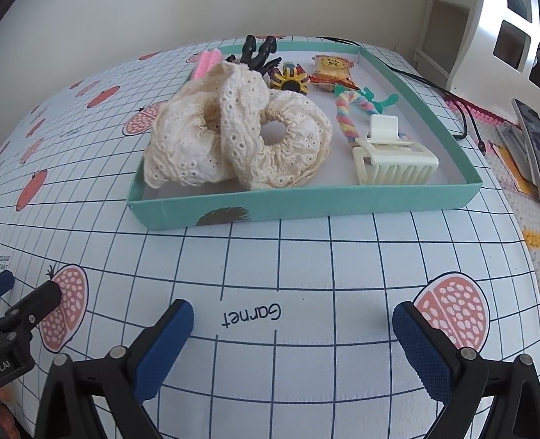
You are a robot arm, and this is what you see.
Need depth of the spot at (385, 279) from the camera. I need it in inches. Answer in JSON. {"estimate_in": 5}
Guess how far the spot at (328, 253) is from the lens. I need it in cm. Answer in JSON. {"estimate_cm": 13}
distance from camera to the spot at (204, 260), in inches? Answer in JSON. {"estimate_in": 5}
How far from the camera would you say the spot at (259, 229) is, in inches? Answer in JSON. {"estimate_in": 6}
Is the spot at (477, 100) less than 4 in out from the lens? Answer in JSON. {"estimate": false}
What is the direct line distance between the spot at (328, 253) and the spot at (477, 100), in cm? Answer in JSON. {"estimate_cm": 36}
